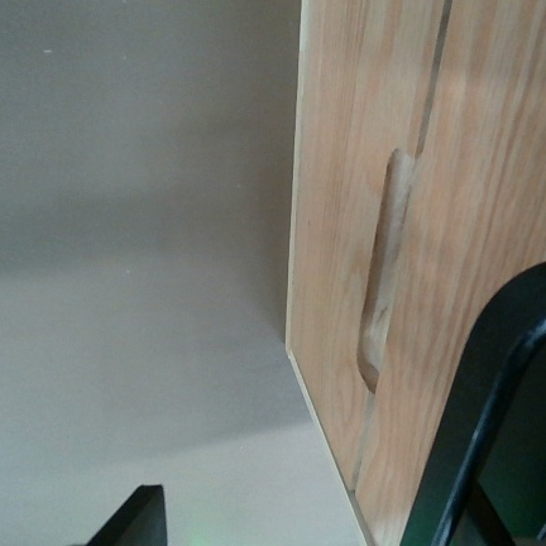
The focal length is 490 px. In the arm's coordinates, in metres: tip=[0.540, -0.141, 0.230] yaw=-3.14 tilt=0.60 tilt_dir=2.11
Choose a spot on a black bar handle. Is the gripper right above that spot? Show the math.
Black bar handle: at (503, 367)
Spot straight below the gripper: (210, 188)
Gap right in the picture ~ 0.035 m
Gap up in the picture ~ 0.072 m (measured in the arm's xy plane; from this camera angle, the point appears below the landing spot)
Picture right, in the arm's axes = (cos(yaw), sin(yaw)) = (cos(-3.14), sin(-3.14)) = (-1.000, -0.002)
Picture up, in the arm's axes = (-sin(yaw), cos(yaw)) = (0.002, -1.000)
Move = gap right * picture right + gap up * picture up = 0.035 * (-1.000, -0.002) + 0.072 * (0.002, -1.000) = (-0.035, -0.072) m
Target = tip + move = (0.540, -0.141) + (-0.035, -0.072) = (0.505, -0.213) m
Length of the move = sqrt((-0.035)**2 + (-0.072)**2) = 0.080 m
Lined up (within 0.02 m)? 0.080 >= 0.02, so no
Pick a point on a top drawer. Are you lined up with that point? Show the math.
Top drawer: at (528, 152)
Spot straight below the gripper: (210, 188)
Gap right in the picture ~ 0.073 m
Gap up in the picture ~ 0.093 m
Picture right, in the arm's axes = (cos(yaw), sin(yaw)) = (cos(-3.14), sin(-3.14)) = (-1.000, -0.002)
Picture up, in the arm's axes = (-sin(yaw), cos(yaw)) = (0.002, -1.000)
Move = gap right * picture right + gap up * picture up = 0.073 * (-1.000, -0.002) + 0.093 * (0.002, -1.000) = (-0.073, -0.093) m
Target = tip + move = (0.540, -0.141) + (-0.073, -0.093) = (0.467, -0.234) m
Length of the move = sqrt((-0.073)**2 + (-0.093)**2) = 0.118 m
Lined up (within 0.02 m)? 0.118 >= 0.02, so no
